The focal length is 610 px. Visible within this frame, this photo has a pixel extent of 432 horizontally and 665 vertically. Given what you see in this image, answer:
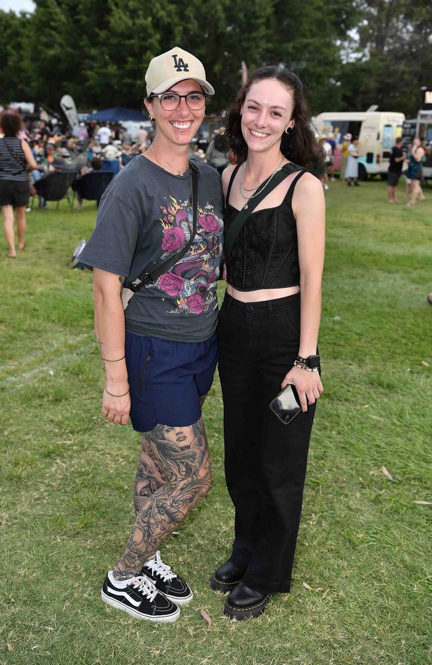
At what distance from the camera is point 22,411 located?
4.44 meters

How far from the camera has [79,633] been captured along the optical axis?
2.52 metres

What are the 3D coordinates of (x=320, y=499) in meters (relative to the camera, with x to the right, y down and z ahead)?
(0.59, 0.95, 3.48)

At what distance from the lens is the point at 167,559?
3.00 meters

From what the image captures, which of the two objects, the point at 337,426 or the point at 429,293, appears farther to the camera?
the point at 429,293

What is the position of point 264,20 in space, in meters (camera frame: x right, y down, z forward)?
(2.81, -18.17, 35.44)

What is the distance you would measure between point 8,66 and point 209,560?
54979 mm

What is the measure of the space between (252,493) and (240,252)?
1.11 m

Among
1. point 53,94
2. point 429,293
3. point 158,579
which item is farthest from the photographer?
point 53,94

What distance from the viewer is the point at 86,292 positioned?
7508 mm

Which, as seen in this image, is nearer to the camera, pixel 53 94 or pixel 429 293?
pixel 429 293

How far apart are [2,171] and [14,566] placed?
23.4ft

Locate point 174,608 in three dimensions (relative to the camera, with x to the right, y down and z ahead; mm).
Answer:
(-180, 1191, 2633)

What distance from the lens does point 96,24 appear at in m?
38.0

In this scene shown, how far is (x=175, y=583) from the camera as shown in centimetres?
274

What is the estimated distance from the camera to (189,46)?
36281mm

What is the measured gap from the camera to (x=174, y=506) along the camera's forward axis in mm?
2467

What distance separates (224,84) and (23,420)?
36105mm

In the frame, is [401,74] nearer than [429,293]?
No

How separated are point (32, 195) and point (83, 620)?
527 inches

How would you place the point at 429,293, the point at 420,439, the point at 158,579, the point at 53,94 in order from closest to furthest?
the point at 158,579
the point at 420,439
the point at 429,293
the point at 53,94

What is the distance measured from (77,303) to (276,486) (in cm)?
499

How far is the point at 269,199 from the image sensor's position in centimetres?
227
